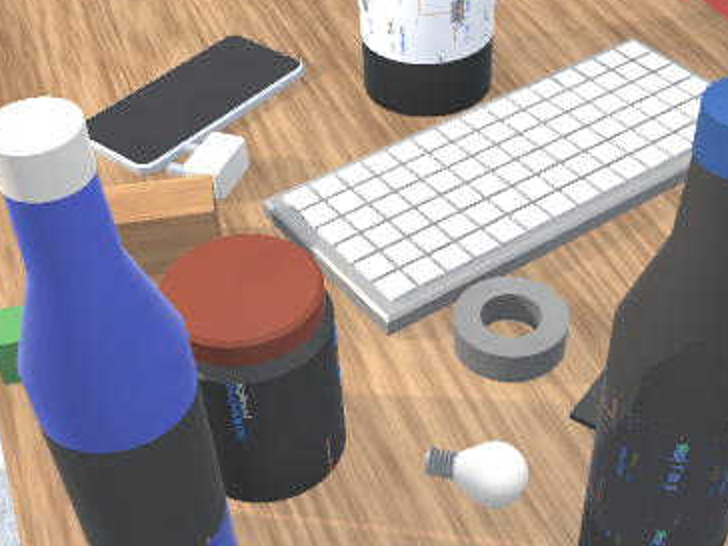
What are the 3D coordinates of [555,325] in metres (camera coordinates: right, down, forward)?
(0.097, 0.026, 0.553)

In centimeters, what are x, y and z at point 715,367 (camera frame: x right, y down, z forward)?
(11.5, 3.1, 35.3)

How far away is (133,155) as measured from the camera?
70.1 centimetres

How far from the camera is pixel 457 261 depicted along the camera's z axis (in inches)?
23.48

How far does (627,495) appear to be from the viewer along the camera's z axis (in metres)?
0.407

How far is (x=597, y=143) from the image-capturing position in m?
0.672

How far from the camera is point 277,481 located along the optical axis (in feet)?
1.590

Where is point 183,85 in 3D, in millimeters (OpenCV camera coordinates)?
(-124, -128, 760)

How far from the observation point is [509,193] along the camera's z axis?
0.639 meters

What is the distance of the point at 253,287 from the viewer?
1.489 feet

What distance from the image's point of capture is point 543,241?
2.007 feet

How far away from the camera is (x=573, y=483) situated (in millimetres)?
501
